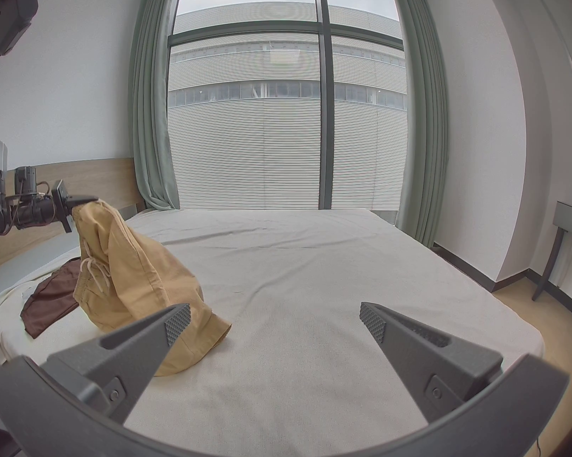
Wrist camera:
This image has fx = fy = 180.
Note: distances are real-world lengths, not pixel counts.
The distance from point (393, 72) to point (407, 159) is 0.82 m.
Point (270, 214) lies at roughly 1.32 m from the camera.
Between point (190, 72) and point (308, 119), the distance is 1.12 m.
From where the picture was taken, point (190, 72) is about 1.11 m away.
